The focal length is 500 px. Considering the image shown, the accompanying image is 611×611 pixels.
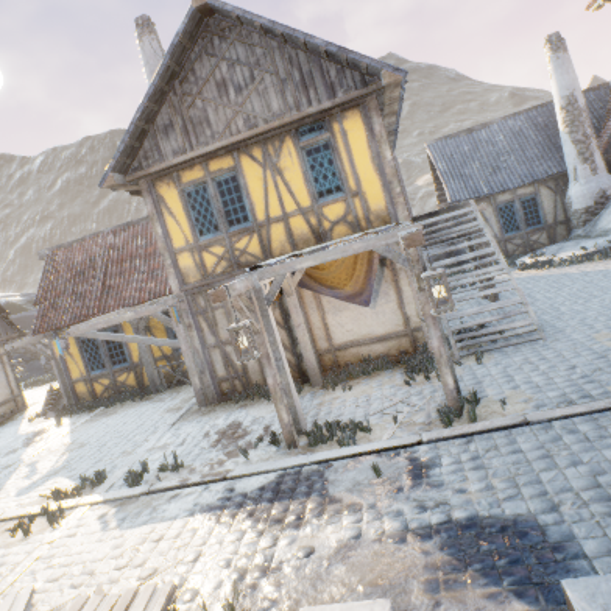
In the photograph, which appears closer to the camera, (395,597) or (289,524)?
(395,597)

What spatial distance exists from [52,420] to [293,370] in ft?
31.4

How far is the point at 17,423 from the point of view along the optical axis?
690 inches

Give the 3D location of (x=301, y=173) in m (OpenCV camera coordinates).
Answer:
(-0.13, -3.04, 11.33)

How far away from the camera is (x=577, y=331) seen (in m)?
10.5

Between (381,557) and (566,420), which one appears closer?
(381,557)

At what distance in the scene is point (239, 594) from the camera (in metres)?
4.99

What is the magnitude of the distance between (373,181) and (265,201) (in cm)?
248

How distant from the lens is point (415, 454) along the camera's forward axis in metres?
7.18

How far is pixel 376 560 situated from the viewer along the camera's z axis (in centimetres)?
518

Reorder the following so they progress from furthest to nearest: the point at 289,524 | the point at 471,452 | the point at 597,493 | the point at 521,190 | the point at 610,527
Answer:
the point at 521,190 → the point at 471,452 → the point at 289,524 → the point at 597,493 → the point at 610,527

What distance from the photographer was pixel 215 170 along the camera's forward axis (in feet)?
38.0

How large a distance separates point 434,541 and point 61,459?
31.7ft

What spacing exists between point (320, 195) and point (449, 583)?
27.6ft

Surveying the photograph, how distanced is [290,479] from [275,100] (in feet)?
26.0

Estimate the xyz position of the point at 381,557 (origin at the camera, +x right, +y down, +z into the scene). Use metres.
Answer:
(0.74, 2.53, 5.21)

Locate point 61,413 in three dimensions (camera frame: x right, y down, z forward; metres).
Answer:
(-8.32, 3.64, 16.45)

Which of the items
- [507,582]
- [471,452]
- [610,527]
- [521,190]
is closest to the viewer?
[507,582]

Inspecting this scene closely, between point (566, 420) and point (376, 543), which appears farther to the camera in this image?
point (566, 420)

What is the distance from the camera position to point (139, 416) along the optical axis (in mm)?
13499

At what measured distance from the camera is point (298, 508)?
21.5 ft

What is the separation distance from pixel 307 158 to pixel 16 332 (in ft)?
52.9

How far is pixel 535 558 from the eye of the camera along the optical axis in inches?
184
